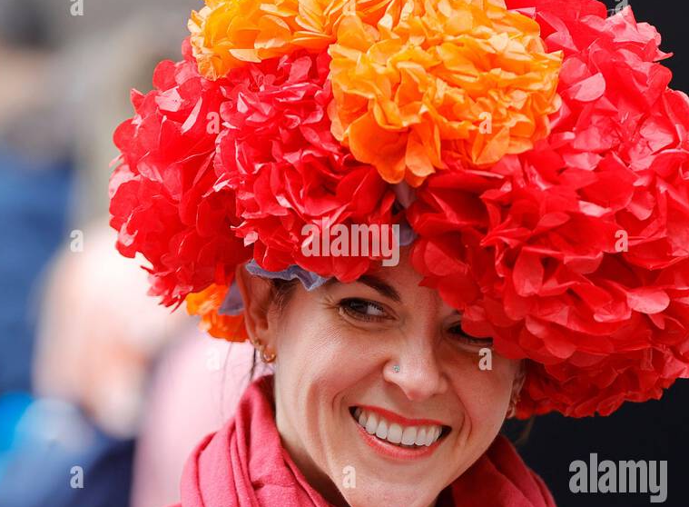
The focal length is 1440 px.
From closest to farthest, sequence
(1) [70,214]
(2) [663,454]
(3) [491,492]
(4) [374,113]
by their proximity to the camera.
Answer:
(4) [374,113] → (3) [491,492] → (2) [663,454] → (1) [70,214]

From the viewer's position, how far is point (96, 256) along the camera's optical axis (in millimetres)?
3593

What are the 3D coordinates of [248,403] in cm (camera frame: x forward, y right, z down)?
(202, -13, 21)

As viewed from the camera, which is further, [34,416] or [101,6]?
[101,6]

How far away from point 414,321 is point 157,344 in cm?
169

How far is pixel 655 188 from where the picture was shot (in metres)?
1.76

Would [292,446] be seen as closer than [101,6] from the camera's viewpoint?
Yes

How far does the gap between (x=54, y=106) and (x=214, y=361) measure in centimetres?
147

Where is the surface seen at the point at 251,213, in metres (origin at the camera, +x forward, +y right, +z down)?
(1.76, -0.11, -0.05)

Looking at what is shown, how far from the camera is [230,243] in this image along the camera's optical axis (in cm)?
192

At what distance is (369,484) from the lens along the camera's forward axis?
6.12 feet

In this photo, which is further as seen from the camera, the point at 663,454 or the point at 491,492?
the point at 663,454

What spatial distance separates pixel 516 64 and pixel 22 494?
2120mm

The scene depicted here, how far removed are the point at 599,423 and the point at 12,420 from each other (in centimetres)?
153

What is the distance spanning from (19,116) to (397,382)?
8.90 feet

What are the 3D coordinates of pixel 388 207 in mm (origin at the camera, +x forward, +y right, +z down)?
(1744, 53, -55)

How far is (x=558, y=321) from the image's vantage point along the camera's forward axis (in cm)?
173

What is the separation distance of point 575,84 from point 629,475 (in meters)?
1.80

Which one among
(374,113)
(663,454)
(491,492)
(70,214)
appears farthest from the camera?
(70,214)

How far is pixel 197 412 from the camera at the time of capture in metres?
3.17

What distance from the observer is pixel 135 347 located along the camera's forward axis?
136 inches

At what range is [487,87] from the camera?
1.72m

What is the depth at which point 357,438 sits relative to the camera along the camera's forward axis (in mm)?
1869
